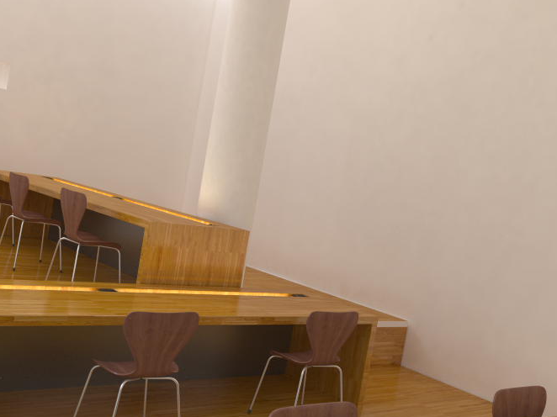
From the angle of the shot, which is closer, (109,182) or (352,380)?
(352,380)

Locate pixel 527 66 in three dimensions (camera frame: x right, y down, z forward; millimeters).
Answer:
(1841, -1050, 5496)

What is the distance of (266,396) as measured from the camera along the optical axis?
15.4ft

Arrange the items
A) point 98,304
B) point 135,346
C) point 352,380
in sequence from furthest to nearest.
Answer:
point 352,380, point 98,304, point 135,346

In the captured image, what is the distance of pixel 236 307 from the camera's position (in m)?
4.25

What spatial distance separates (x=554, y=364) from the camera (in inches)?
201

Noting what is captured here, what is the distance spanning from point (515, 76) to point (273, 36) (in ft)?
6.04

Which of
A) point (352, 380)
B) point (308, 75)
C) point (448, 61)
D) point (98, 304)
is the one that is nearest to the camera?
point (98, 304)

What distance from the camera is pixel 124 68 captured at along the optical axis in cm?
819

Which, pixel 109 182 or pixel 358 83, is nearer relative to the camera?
pixel 358 83

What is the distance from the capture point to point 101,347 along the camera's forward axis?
434 centimetres

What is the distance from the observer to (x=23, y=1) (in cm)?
742

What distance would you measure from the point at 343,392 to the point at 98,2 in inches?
201

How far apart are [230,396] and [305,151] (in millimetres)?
3282

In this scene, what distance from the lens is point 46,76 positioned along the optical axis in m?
7.67

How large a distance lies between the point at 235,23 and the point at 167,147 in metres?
3.49

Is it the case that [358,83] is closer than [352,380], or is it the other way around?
[352,380]

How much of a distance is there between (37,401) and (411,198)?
137 inches

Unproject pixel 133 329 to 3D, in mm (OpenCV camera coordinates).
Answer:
(-638, 531, 3293)

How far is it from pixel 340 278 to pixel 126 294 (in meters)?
3.03

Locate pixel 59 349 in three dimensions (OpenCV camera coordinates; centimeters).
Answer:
(-122, 79, 418)

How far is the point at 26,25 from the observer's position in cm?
747

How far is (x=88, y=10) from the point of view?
785 centimetres
